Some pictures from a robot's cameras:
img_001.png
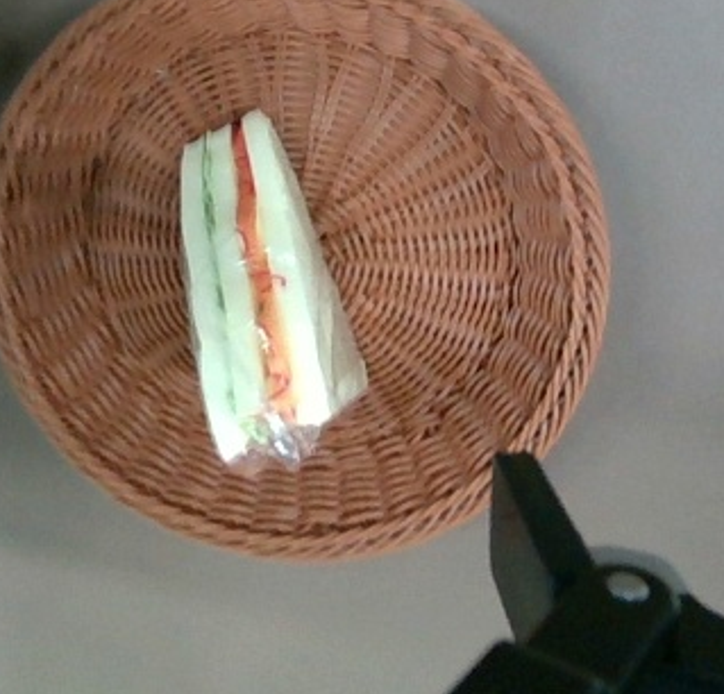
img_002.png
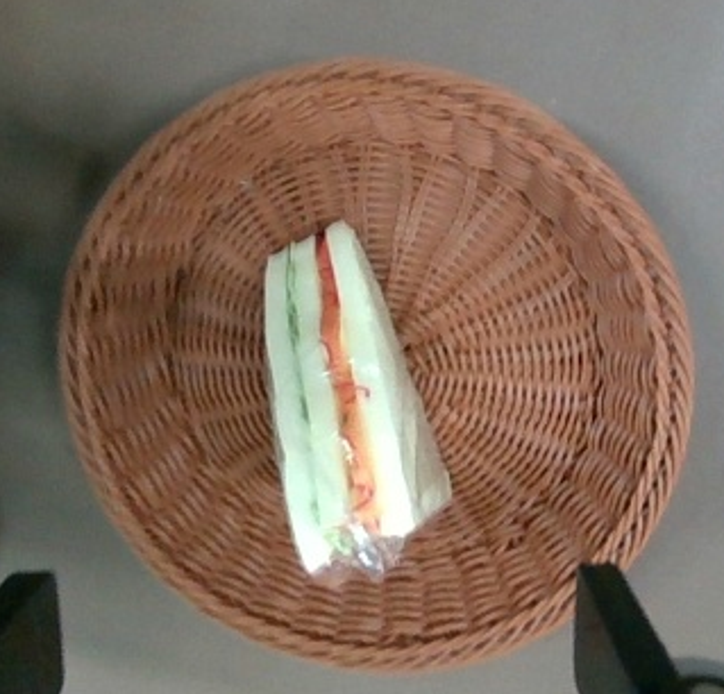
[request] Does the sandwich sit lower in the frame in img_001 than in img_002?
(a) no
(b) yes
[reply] (a)
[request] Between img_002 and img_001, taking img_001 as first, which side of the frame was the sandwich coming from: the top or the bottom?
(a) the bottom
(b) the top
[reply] (b)
